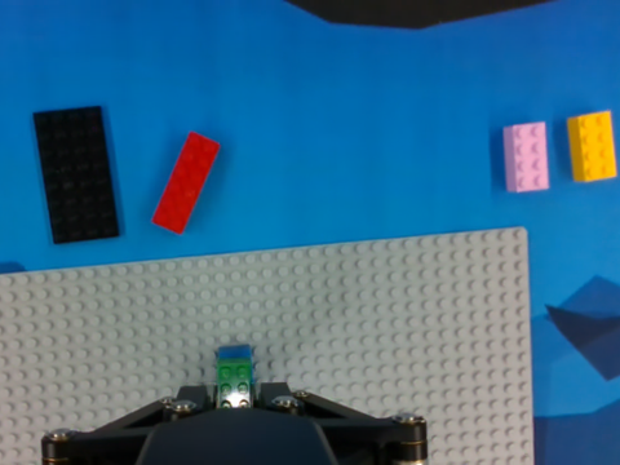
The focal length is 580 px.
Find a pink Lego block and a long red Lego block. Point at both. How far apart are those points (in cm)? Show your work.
Pink Lego block: pixel (526, 158), depth: about 28.3 cm
Long red Lego block: pixel (186, 184), depth: about 27.7 cm
Difference across the image: about 16.4 cm
Depth difference = 28.3 - 27.7 = 0.6 cm
Straight-line distance = sqrt(difference across the image^2 + depth difference^2) = sqrt(16.4^2 + 0.6^2) = 16.4 cm
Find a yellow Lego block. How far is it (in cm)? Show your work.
Position in the image: (590, 146)
Edges: (588, 114), (596, 179)
Size in pixels = sqrt((596 - 588)^2 + (179 - 114)^2) = 65 px
Real size: about 3.2 cm
Distance = focal length * real size / size in pixels = 580 * 3.2 / 65 = 28.6 cm
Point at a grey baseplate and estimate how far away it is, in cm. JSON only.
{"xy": [54, 349], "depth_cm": 29.1}
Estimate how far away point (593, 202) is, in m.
0.295
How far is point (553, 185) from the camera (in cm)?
29.4
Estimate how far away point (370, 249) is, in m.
0.292
